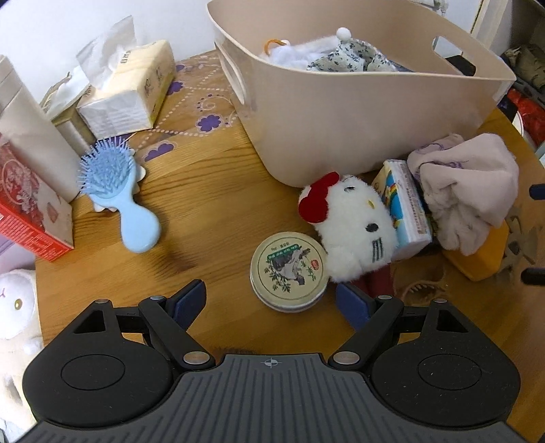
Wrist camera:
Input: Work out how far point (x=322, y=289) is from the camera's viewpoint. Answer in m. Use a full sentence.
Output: The estimated depth of point (x=322, y=289) from the camera is 0.165 m.
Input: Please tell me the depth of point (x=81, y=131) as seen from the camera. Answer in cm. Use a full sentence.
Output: Seen from the camera, point (x=81, y=131) lies at a depth of 21.9 cm.
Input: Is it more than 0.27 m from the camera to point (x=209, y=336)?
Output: no
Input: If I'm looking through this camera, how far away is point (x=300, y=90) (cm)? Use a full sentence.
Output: Point (x=300, y=90) sits 11.4 cm from the camera.
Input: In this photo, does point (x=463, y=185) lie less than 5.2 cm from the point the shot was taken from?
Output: no
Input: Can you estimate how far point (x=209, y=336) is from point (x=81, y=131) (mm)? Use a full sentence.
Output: Taking depth into account, point (x=81, y=131) and point (x=209, y=336) are 264 mm apart.
